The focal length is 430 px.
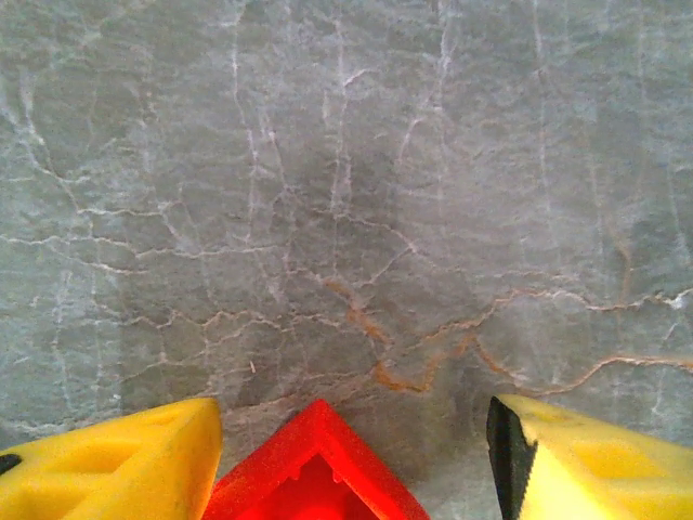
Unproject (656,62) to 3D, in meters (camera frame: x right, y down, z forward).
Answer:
(0.067, -0.043, 0.090)

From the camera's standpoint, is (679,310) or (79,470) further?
(679,310)

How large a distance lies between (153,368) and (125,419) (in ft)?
0.05

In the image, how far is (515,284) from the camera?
0.10m

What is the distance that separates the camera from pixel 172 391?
0.10 meters

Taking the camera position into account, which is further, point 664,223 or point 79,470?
point 664,223

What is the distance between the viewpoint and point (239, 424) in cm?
9.8

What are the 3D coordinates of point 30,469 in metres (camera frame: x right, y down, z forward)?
(-0.047, 0.032, 0.064)

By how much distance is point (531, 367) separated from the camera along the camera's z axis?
9.8 cm

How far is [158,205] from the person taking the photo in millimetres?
91

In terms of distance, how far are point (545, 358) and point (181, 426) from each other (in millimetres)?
80

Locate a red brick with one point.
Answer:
(315, 477)

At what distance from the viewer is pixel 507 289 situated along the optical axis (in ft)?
0.31

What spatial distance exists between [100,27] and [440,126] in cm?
7.3

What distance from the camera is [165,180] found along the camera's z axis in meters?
0.09

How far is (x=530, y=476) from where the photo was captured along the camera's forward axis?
0.07 metres

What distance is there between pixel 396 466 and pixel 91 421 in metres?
0.07
